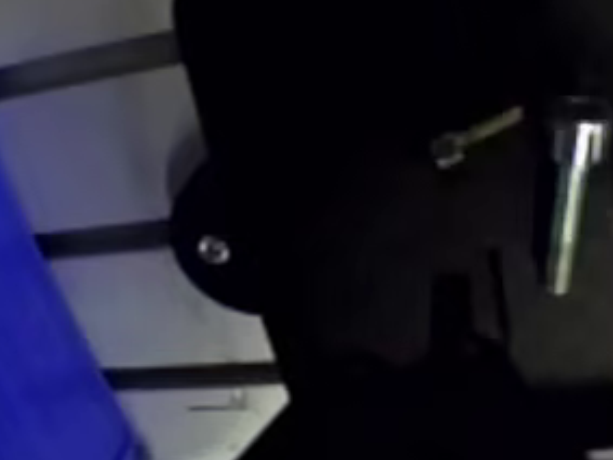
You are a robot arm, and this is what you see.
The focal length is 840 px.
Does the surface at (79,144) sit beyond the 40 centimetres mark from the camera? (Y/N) N
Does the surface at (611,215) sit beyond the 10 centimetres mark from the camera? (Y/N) Y
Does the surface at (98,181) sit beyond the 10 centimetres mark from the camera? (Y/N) Y
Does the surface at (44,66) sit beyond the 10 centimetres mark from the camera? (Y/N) Y
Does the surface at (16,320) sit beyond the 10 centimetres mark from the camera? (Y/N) Y
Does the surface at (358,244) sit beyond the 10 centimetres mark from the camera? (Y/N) Y
